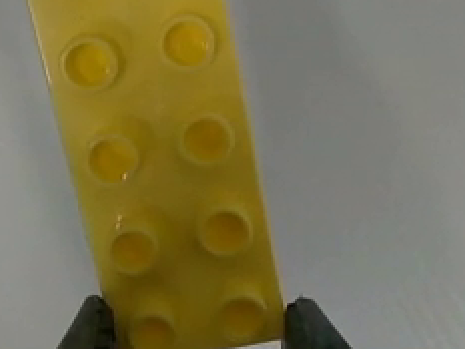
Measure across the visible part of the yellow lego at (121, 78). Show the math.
Real size ≈ 3.0 cm
Opposite edges: (52, 92), (235, 57)
Apparent size = sqrt((235 - 52)^2 + (92 - 57)^2) = 186 px
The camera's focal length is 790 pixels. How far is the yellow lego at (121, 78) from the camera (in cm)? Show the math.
Depth = focal length * real size / apparent size = 790 * 3.0 / 186 = 12.7 cm
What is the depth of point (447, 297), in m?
0.285
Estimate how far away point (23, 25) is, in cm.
33.2
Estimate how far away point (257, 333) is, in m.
0.139
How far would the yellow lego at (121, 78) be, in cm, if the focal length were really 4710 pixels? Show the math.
Depth = focal length * real size / apparent size = 4710 * 3.0 / 186 = 76.0 cm
